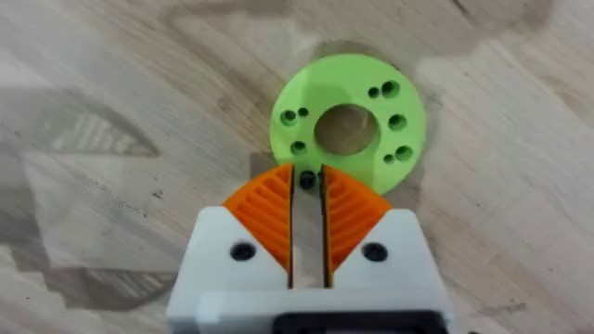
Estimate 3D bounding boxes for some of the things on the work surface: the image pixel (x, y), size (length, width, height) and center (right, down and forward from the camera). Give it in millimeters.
1. green plastic ring: [369, 83], [85, 62, 47], [32, -26, 183] mm

